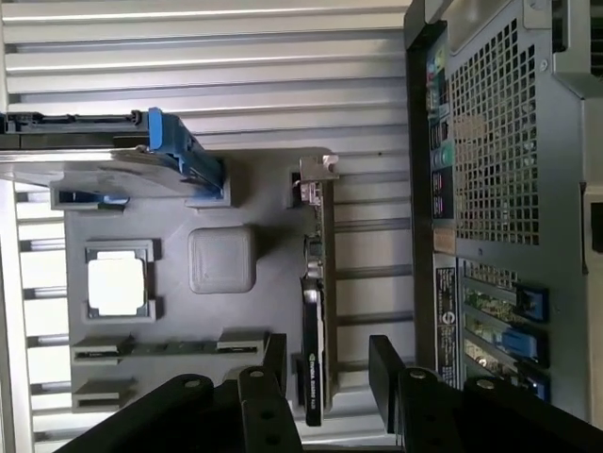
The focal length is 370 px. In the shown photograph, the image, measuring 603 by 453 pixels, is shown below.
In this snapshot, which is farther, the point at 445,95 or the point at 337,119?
the point at 337,119

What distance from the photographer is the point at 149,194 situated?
274mm

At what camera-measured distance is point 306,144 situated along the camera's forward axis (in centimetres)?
30.8

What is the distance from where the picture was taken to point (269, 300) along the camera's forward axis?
303mm

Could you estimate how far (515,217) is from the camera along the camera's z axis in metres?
0.186

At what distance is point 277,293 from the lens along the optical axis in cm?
30.3

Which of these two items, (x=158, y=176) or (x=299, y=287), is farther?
(x=299, y=287)

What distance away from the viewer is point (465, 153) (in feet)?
0.773

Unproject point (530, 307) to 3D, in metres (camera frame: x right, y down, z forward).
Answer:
(0.109, 0.036, 0.174)

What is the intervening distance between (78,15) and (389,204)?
0.302 m

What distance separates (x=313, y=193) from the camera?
231mm

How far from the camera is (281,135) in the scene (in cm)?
30.8

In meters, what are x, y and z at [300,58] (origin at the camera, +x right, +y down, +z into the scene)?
(-0.001, -0.143, 0.306)

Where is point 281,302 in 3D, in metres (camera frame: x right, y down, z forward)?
(-0.016, 0.058, 0.304)

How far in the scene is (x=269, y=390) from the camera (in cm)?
9.4

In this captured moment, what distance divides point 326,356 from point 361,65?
0.757 feet

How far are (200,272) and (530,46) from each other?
181 mm

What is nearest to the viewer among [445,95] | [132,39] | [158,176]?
[158,176]

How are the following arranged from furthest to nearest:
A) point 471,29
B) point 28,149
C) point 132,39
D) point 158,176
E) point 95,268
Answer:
point 132,39, point 95,268, point 471,29, point 158,176, point 28,149

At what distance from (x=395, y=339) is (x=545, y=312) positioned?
0.160 meters

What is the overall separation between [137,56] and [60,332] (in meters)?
0.238

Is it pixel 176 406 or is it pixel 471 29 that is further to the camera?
pixel 471 29

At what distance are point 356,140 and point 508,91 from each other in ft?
0.439
